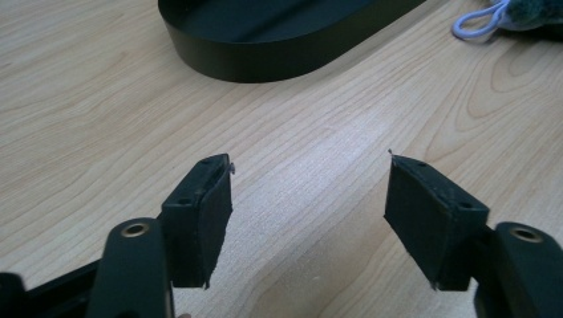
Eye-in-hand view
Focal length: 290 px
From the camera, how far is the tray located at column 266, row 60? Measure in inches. Looks like 7.2 inches.
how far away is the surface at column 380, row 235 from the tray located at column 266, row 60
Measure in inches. Estimated: 4.9 inches.
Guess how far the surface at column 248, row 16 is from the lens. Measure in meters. It's about 0.241 meters away.
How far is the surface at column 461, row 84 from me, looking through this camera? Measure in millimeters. The depth is 184 millimeters.
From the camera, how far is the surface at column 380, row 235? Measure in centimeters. It's about 13.3 centimeters away.
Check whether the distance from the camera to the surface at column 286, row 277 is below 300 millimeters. Yes.
